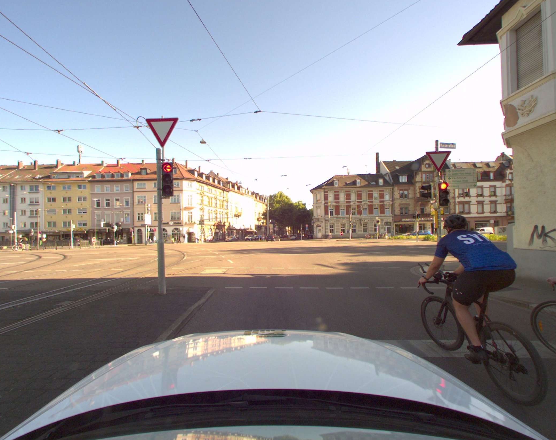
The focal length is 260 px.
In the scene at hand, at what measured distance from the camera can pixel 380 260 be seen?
1336 centimetres

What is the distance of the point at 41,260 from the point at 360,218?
54607 millimetres

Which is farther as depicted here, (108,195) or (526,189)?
(108,195)

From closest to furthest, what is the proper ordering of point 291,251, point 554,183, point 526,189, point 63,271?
point 554,183
point 526,189
point 63,271
point 291,251

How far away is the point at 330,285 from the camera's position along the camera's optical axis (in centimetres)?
741

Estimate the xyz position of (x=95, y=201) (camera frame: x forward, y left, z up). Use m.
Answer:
(56.34, 41.39, 4.17)

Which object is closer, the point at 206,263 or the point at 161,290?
the point at 161,290

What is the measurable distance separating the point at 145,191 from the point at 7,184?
31.8 meters

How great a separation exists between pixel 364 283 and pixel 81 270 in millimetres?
11090

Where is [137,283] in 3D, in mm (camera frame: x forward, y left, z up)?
(7314, 4133, -1842)

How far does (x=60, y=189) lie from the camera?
55.8m

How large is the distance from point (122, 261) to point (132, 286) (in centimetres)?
851

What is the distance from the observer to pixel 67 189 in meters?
56.0

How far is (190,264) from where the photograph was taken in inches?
455

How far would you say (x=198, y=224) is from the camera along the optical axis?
195 feet

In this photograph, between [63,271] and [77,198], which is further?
[77,198]

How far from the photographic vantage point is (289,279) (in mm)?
8109

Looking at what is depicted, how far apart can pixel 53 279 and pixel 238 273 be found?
6271 mm

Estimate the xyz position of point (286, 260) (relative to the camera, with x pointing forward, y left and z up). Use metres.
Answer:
(13.60, -0.43, -2.09)

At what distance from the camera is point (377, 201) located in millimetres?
59019

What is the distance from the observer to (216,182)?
7232 centimetres

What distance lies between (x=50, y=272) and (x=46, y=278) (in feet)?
5.94

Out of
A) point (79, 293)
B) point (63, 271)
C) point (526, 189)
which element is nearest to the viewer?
point (79, 293)
